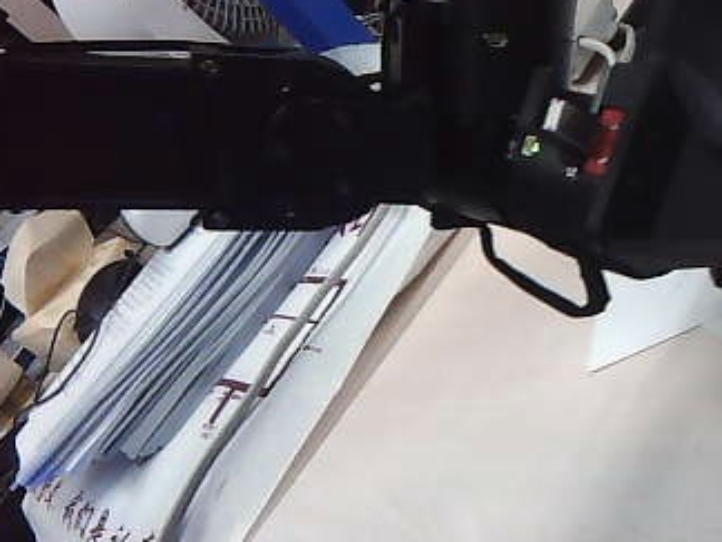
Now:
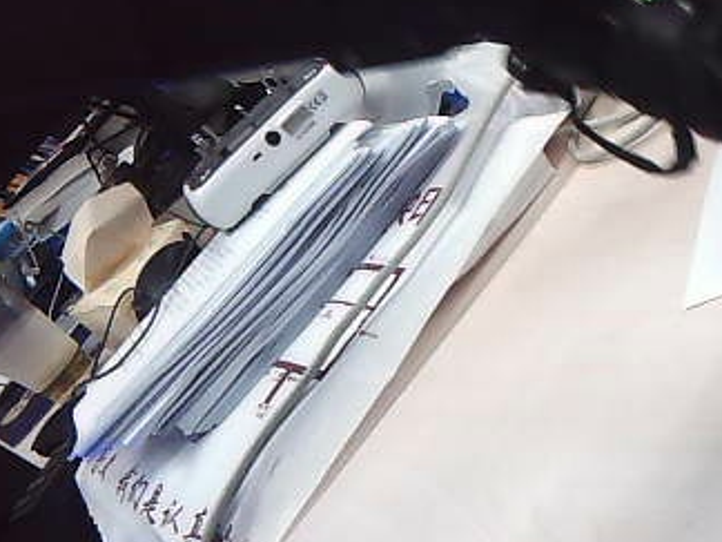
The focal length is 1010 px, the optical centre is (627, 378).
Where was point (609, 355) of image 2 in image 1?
[553, 363]
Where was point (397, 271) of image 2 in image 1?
[340, 283]
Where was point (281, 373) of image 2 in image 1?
[226, 392]
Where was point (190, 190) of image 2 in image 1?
[126, 209]
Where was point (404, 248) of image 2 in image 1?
[346, 259]
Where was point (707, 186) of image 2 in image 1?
hidden
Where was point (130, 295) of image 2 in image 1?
[71, 317]
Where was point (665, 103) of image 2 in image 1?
moved
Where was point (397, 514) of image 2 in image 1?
[346, 531]
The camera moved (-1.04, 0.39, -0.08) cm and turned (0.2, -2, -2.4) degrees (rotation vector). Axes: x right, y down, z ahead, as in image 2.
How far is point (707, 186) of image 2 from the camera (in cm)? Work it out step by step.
In image 1: hidden, so can't triangulate
Estimated depth ≈ 55.6 cm
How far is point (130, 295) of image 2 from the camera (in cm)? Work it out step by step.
In image 1: (71, 317)
Lens distortion: small
Without the rotation = (71, 317) rotated by (-0.2, 2, 2.4) degrees = (119, 300)
Parallax in x = 119 - 130 = -11 px
Pixels from centre = 119 - 627 = -508 px
Depth = (focal length * move right - pixels from centre * move ahead) / parallax = (1010 * (-1.04) - (-508) * (-0.08)) / (-11) = (-1050.4 - 40.64) / (-11) = -1091.04 / (-11) = 99.2 cm
